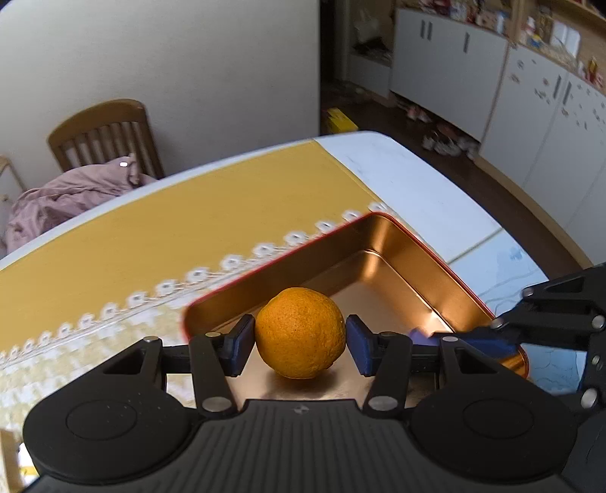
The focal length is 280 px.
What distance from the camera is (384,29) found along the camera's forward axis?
6.471ft

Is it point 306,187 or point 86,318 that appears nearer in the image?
point 86,318

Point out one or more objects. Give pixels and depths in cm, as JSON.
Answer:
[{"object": "red tin", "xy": [413, 241], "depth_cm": 21.3}]

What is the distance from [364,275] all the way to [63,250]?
38.9 cm

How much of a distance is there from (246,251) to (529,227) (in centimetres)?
176.5

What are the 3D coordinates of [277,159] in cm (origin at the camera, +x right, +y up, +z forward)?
(-3.3, 13.2, 38.5)

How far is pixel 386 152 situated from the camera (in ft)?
1.330

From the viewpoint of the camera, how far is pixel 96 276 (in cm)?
26.5

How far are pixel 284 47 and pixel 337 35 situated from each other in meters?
1.949

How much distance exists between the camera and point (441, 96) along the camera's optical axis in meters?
1.661

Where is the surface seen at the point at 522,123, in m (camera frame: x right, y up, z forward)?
(1.338, 0.785, 1.182)

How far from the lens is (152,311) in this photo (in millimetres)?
242

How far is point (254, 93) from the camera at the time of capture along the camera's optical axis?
95.6cm

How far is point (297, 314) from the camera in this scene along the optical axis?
5.50 inches

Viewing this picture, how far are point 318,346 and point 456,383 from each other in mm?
83

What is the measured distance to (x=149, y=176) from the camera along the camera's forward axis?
28.68 inches

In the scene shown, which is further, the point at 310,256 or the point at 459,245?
the point at 459,245
